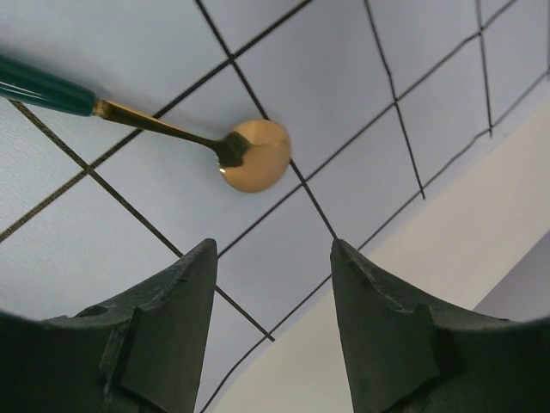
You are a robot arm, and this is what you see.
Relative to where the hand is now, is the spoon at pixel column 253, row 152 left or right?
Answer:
Left
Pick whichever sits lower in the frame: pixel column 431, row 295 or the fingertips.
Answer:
Pixel column 431, row 295
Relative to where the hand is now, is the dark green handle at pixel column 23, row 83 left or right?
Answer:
Left
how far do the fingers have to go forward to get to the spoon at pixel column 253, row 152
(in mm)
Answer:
53 mm
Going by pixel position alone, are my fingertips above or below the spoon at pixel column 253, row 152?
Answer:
Below
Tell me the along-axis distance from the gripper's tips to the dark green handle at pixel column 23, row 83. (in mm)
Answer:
26 mm
